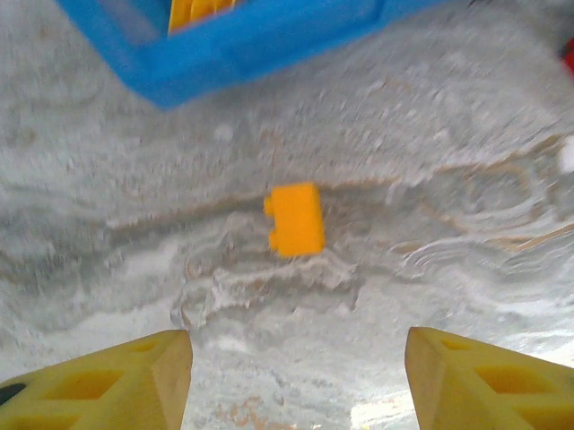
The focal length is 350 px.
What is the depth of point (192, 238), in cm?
19.6
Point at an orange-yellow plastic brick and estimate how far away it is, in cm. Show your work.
Pixel: (293, 205)
Endpoints: (289, 185), (299, 255)
Size in the image = sqrt((299 - 289)^2 + (255 - 185)^2) = 71 px
Physical size ≈ 3.1 cm
Depth = focal length * physical size / size in the image = 350 * 3.1 / 71 = 15.3 cm
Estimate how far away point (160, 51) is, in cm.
13.8
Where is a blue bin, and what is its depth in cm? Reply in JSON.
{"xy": [264, 36], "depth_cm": 14.0}
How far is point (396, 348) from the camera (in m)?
0.18
